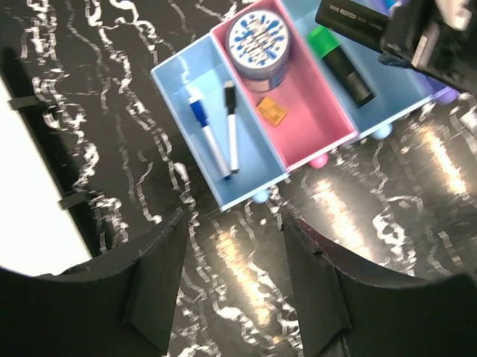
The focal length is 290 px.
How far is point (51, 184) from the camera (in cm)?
35.8
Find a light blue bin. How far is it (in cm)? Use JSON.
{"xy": [197, 67], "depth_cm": 34.1}
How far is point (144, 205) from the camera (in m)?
0.376
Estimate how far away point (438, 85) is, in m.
0.273
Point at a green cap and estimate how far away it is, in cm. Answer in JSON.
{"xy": [322, 40], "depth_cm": 33.6}
